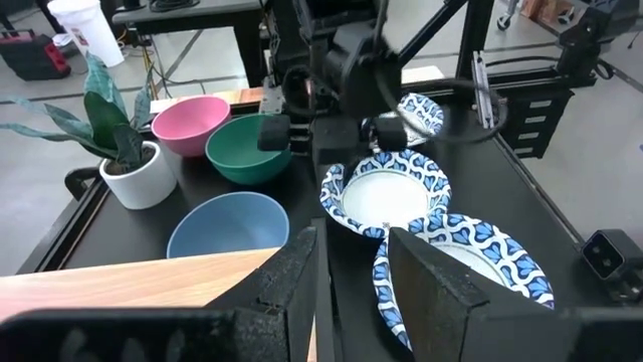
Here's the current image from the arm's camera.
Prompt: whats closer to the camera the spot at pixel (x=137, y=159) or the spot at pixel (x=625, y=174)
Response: spot at pixel (x=137, y=159)

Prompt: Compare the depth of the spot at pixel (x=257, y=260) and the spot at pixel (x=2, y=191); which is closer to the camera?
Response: spot at pixel (x=257, y=260)

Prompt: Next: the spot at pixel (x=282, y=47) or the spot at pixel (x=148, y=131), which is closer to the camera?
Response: spot at pixel (x=282, y=47)

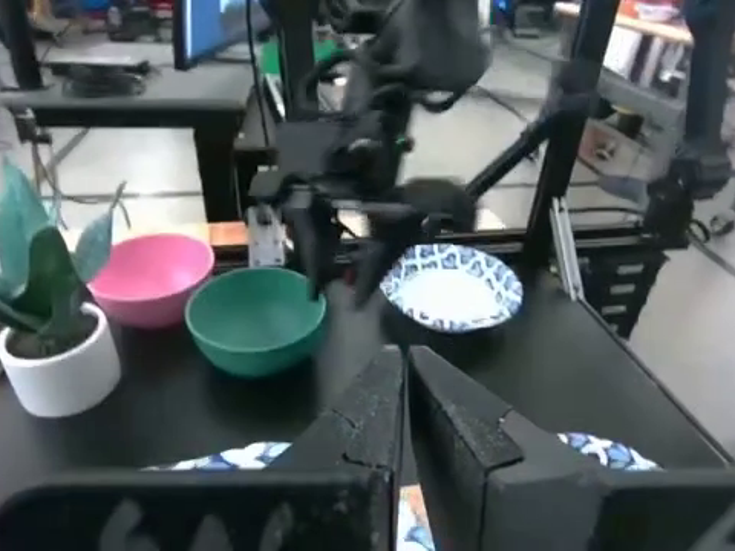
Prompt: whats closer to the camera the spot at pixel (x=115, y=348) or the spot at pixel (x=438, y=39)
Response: spot at pixel (x=438, y=39)

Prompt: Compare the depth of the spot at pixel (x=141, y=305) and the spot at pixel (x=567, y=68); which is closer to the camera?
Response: spot at pixel (x=141, y=305)

